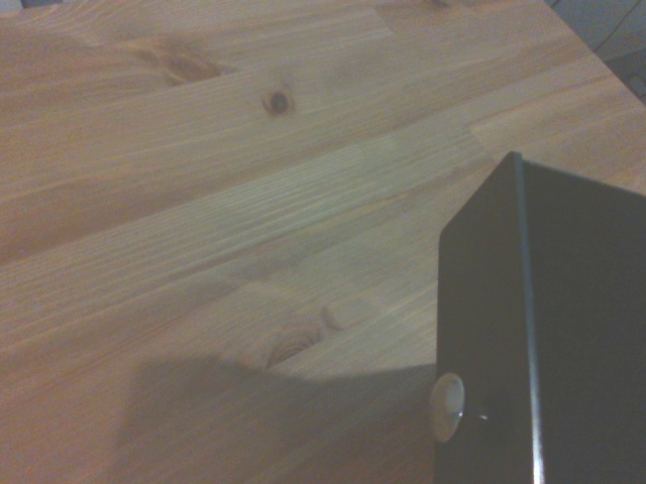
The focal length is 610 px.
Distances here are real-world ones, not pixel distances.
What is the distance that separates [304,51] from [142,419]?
10.71 inches

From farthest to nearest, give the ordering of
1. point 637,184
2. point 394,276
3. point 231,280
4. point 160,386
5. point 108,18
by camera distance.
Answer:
point 637,184 → point 108,18 → point 394,276 → point 231,280 → point 160,386

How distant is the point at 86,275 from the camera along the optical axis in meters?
0.300

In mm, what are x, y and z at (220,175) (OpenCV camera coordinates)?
(-57, -42, 353)

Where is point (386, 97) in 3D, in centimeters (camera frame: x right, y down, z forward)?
(4.6, -10.6, 42.7)

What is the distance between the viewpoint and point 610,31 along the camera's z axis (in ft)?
4.678

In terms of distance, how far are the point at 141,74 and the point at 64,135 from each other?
6.7 cm

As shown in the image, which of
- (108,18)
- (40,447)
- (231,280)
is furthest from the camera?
(108,18)

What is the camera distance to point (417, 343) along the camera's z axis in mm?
333

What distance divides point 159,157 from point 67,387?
0.138m

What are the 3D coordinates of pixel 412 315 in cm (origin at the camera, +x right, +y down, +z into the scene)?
(5.1, 3.7, 34.1)

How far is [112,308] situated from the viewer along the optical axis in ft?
0.969

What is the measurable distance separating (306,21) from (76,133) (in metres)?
0.191

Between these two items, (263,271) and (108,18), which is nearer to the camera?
(263,271)

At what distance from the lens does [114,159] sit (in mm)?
339

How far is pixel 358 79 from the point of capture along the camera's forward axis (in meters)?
0.428

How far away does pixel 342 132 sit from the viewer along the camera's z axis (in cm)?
39.8

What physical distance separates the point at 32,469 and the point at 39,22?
0.869 feet

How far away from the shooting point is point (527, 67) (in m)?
0.491

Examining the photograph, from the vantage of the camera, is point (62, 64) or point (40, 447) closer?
point (40, 447)

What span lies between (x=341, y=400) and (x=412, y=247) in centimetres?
10.8

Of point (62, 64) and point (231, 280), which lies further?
point (62, 64)

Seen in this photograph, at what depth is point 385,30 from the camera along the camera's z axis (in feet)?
1.524
